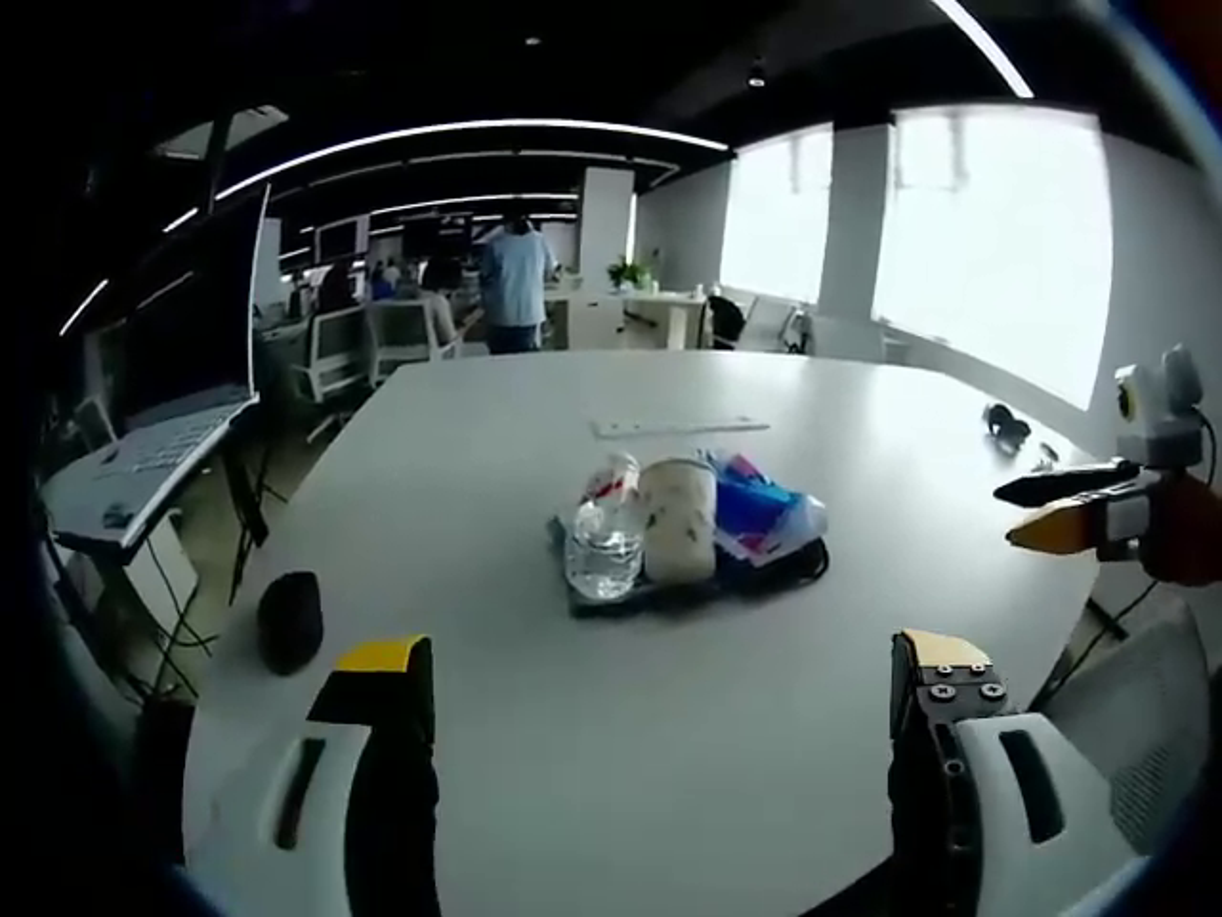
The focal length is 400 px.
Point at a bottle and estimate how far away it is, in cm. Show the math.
Pixel: (604, 539)
Edge pixels: (569, 527), (642, 527)
Span in the image = 642 - 569 = 73 px
Physical span ≈ 5.8 cm
Distance from the camera = focal length * physical span / span in the image = 400 * 5.8 / 73 = 31.8 cm
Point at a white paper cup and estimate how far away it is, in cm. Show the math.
Pixel: (676, 486)
Edge pixels: (677, 459), (677, 583)
Span in the image = 583 - 459 = 124 px
Physical span ≈ 9.5 cm
Distance from the camera = focal length * physical span / span in the image = 400 * 9.5 / 124 = 30.6 cm
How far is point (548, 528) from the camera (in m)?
0.362
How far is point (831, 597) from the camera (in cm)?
31.8
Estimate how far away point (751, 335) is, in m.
2.512
